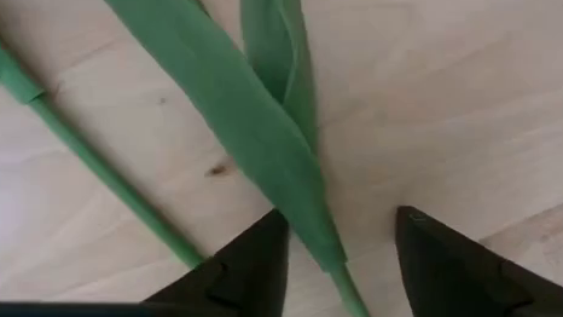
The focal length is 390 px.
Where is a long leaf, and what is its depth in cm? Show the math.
Pixel: (185, 41)
Edges: (191, 99), (242, 56)
Apparent size = √((242 − 191)² + (99 − 56)²) = 67 px
Actual size ≈ 1.6 cm
Depth = focal length × actual size ÷ apparent size = 390 × 1.6 ÷ 67 = 9.3 cm
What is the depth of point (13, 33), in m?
0.107
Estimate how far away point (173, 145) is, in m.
0.108
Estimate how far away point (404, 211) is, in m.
0.100
